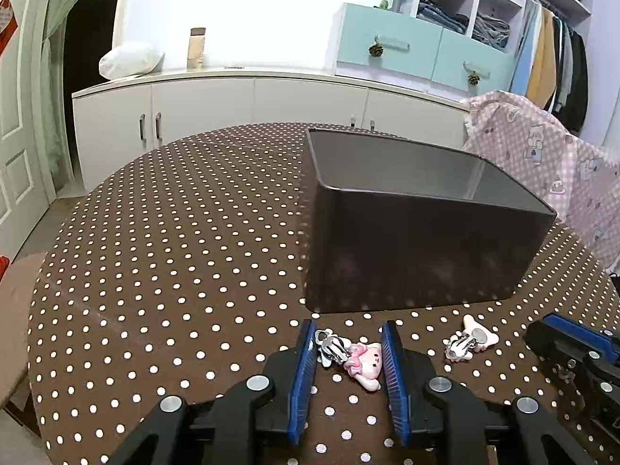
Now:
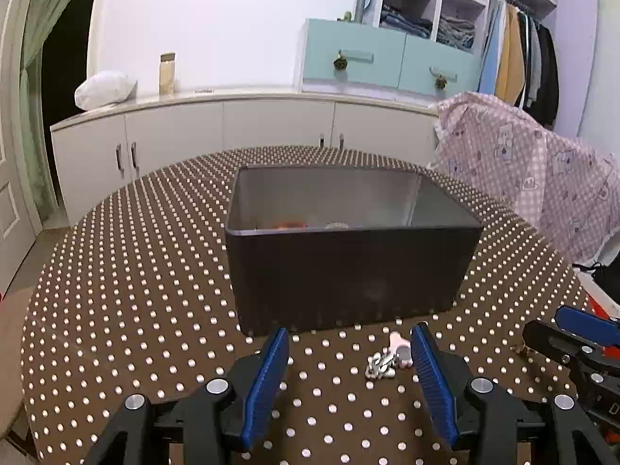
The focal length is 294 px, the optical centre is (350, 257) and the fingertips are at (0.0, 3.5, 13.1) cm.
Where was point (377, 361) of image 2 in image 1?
[455, 343]
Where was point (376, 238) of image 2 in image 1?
[453, 212]
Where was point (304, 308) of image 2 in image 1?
[379, 281]
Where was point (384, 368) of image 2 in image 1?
[463, 351]
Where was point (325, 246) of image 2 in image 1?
[409, 214]
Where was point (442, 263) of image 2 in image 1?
[509, 248]
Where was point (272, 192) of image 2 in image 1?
[344, 156]
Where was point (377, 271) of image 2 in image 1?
[449, 249]
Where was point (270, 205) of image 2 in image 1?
[343, 168]
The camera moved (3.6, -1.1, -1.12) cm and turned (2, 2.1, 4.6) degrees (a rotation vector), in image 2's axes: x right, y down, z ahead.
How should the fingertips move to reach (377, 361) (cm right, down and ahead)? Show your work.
In image 1: (455, 343)
Lens distortion: too large to triangulate
Depth: about 14.5 cm
Right of the camera: about 1.4 cm
Down from the camera: about 5.4 cm
From the fingertips = (right, down, depth) - fingertips = (1.4, 5.4, 14.5) - (0.0, 3.5, 13.1) = (1.4, 1.9, 1.4) cm
Between the fingers? no
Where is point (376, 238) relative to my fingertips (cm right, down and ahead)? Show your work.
In image 1: (453, 212)
Lens distortion: too large to triangulate
Depth: about 13.7 cm
Right of the camera = (x - centre x) * depth / focal length = (376 - 350) * 13.7 / 294 = 1.2 cm
Down from the camera = (y - centre y) * depth / focal length = (238 - 257) * 13.7 / 294 = -0.9 cm
From the fingertips = (right, down, depth) - fingertips = (1.2, -0.9, 13.7) - (0.0, 3.5, 13.1) = (1.2, -4.4, 0.6) cm
Between the fingers? no
